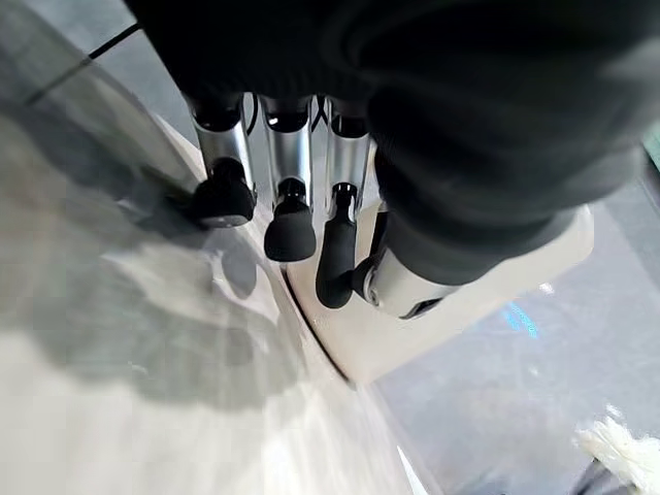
What is the distance between the camera and pixel (211, 321) (inches)? Approx. 3.3 inches.
Figure out whether pixel (220, 332) or pixel (191, 179) is nearer the camera. Pixel (220, 332).
For this image, is pixel (196, 268) less than 2 inches away from the camera? Write 1 for yes and 0 for no. 0
